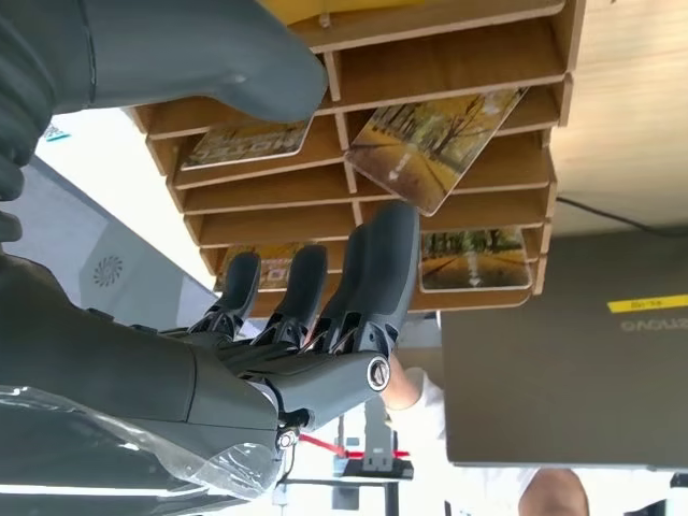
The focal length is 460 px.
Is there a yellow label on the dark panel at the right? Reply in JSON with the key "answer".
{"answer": "yes"}

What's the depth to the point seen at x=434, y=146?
8.6 in

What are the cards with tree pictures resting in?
A wooden rack with slots

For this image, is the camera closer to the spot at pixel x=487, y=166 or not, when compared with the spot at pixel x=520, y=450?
yes

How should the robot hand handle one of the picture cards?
Grip it lightly by its edges so it doesn't bend or get scratched.

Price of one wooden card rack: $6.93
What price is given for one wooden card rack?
$6.93

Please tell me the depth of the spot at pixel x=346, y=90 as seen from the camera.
8.6 in

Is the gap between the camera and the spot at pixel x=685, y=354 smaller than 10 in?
no

